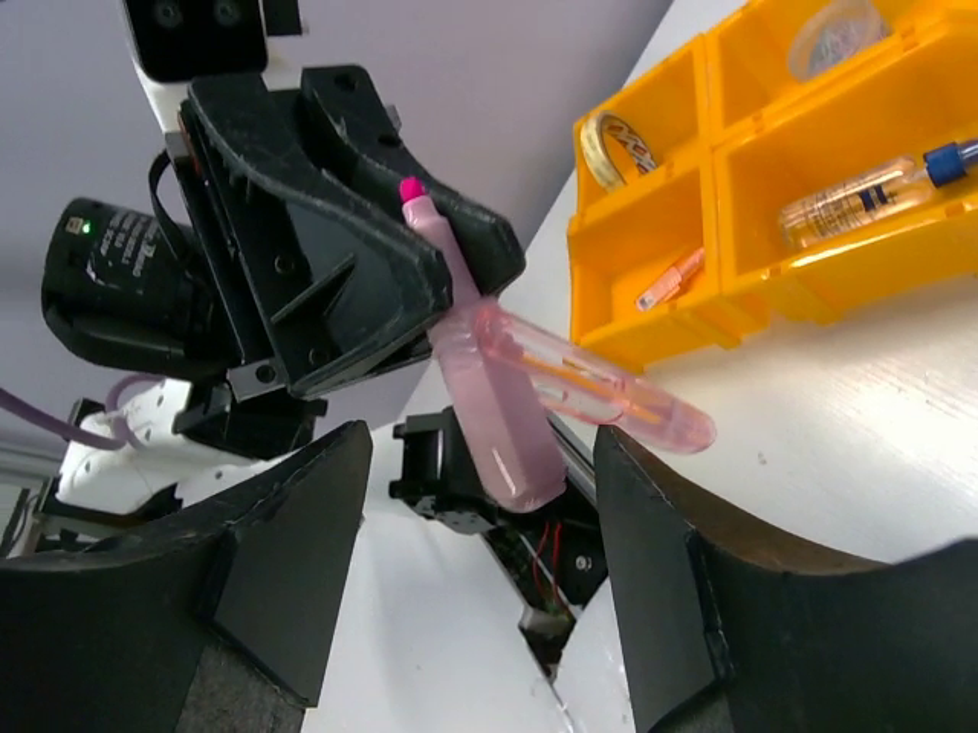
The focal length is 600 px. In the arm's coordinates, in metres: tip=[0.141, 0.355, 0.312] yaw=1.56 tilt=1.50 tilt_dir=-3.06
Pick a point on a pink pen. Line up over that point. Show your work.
Pink pen: at (524, 431)
Going straight down, the gripper lands at: (934, 600)
Gap right in the picture ≈ 0.023 m, after correcting for the viewing angle (in raw pixels, the point is left of the landing spot)
Gap up in the picture ≈ -0.009 m, after correcting for the viewing angle (in raw pixels, the point is above the landing spot)
Picture right, in the arm's axes = (cos(yaw), sin(yaw)) = (cos(1.56), sin(1.56)) = (0.011, 1.000)
Picture up, in the arm's axes = (-sin(yaw), cos(yaw)) = (-1.000, 0.011)
Move = gap right · picture right + gap up · picture up = 0.023 · (0.011, 1.000) + (-0.009) · (-1.000, 0.011) = (0.009, 0.023) m
New position = tip + move = (0.141, 0.355) + (0.009, 0.023) = (0.150, 0.378) m
Length of the move = √(0.009² + 0.023²) = 0.025 m
Lined up to begin with (within 0.02 m)? 0.025 ≥ 0.02, so no
